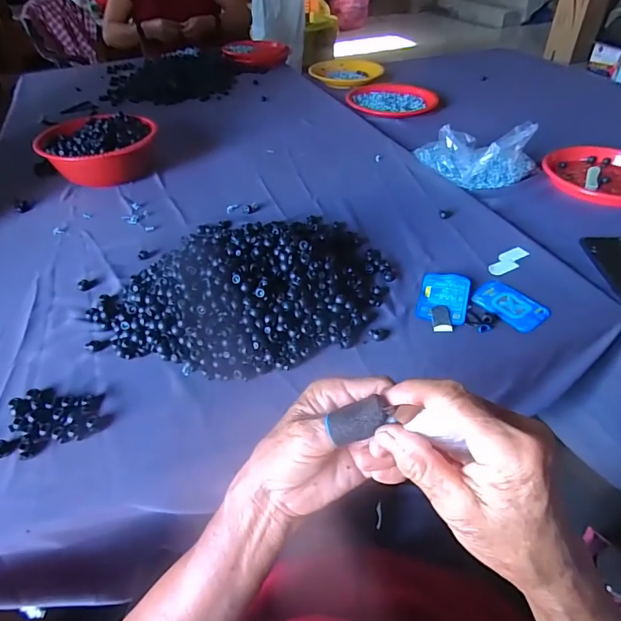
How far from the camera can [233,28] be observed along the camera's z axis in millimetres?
1883

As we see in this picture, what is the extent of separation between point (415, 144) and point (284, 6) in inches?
65.20

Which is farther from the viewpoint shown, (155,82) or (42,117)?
(155,82)

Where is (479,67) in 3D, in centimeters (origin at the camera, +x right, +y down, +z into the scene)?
(57.7, -82.6, 148.0)

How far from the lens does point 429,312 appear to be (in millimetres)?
603

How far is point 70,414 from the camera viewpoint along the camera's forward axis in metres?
0.493

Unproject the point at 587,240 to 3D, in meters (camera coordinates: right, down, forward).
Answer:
(0.460, -0.116, 0.722)

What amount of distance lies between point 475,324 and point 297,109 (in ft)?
2.882

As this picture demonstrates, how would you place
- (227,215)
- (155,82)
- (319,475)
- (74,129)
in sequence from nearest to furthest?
(319,475)
(227,215)
(74,129)
(155,82)

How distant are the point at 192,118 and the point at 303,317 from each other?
872 mm

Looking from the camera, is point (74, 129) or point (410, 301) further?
point (74, 129)

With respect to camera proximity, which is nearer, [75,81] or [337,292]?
[337,292]

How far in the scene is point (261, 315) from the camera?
21.96 inches

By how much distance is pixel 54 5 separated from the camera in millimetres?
2073

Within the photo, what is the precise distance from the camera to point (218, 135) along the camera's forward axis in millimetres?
1085

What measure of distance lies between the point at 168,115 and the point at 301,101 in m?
0.373

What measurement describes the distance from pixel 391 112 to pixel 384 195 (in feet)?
1.619

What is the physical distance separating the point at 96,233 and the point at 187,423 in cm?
46.8

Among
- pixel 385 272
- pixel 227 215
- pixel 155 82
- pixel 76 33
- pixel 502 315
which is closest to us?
pixel 502 315

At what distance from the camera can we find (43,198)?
888 mm

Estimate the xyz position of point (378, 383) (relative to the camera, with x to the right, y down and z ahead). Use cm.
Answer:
(4.3, 4.6, 27.5)

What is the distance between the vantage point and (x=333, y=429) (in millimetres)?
254

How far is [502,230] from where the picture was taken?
0.749 m
